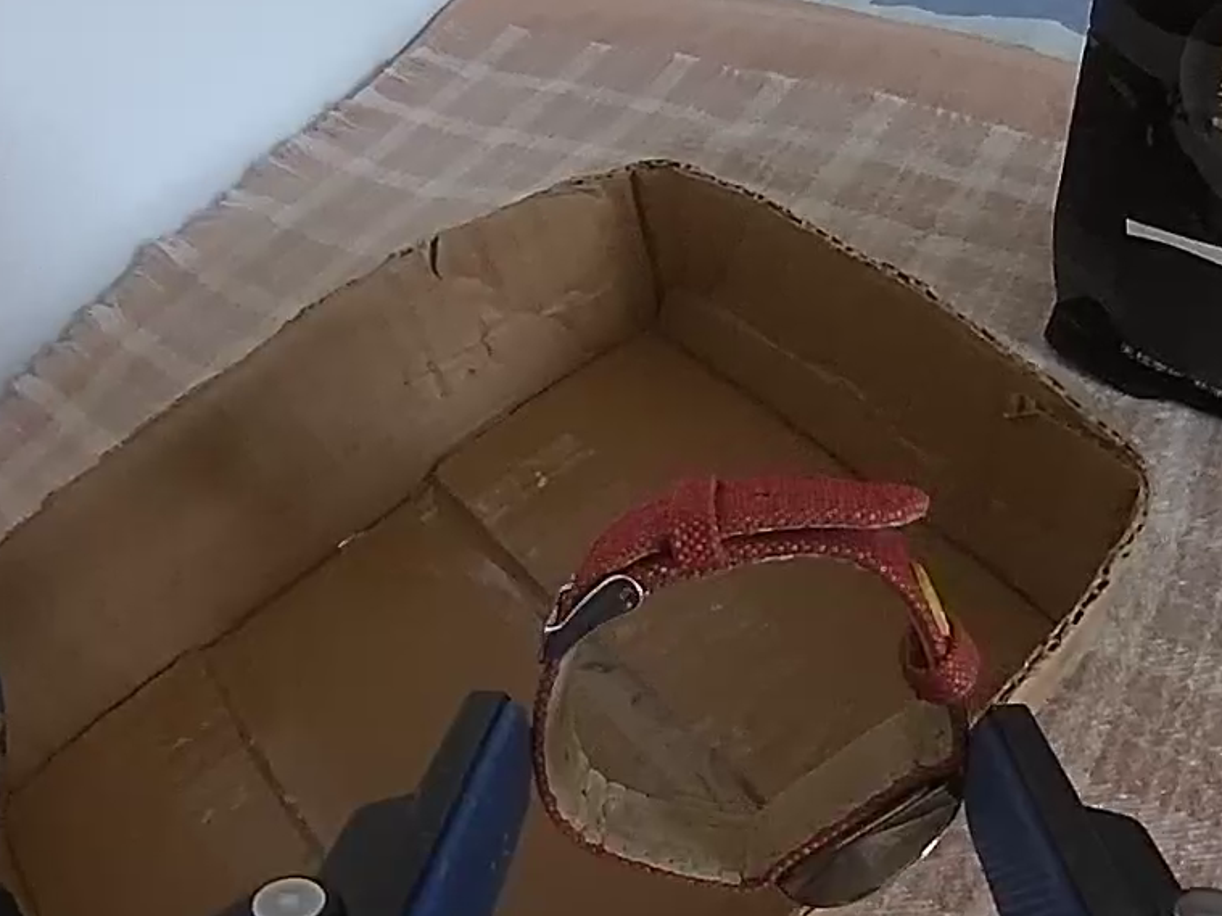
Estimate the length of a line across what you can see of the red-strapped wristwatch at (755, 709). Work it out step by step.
Physical size ≈ 5.2 cm
Endpoints: (734, 882), (784, 477)
Apparent size = √((784 - 734)² + (882 - 477)²) = 408 px
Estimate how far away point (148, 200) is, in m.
0.362
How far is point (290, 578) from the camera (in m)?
0.244
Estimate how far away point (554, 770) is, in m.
0.118
